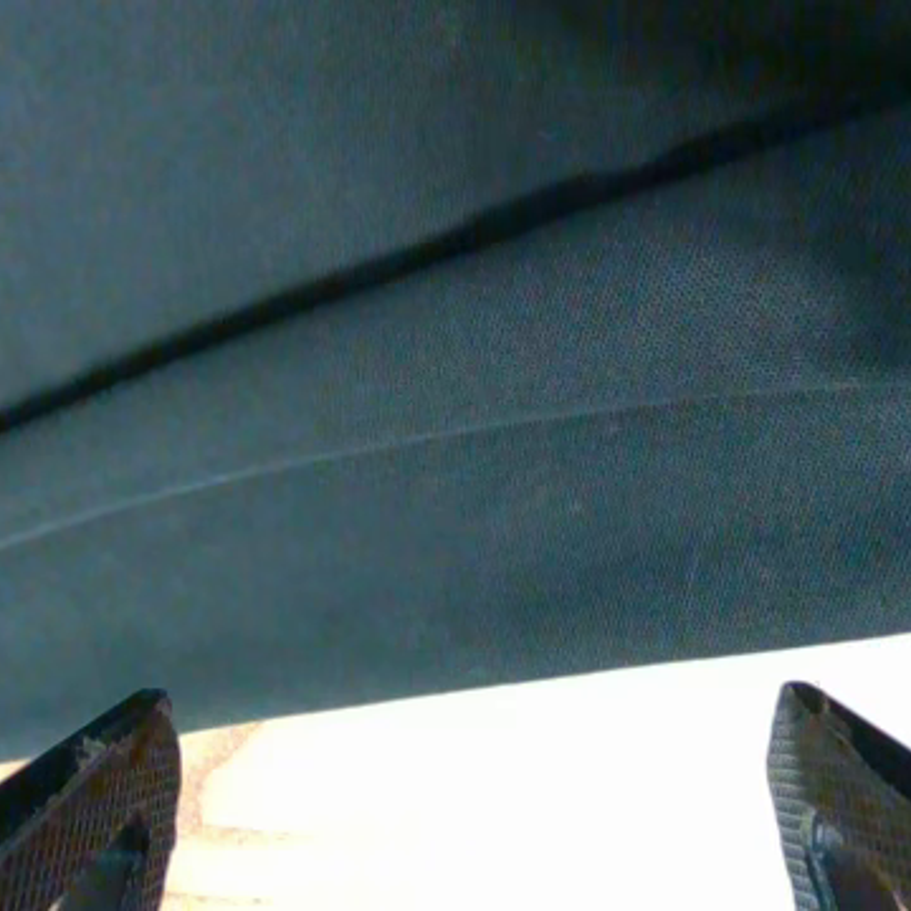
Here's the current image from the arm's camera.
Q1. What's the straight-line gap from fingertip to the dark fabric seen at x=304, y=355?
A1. 9.2 centimetres.

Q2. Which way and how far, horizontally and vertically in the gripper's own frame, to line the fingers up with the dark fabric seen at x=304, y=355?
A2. 3.3 centimetres left, 2.1 centimetres up.

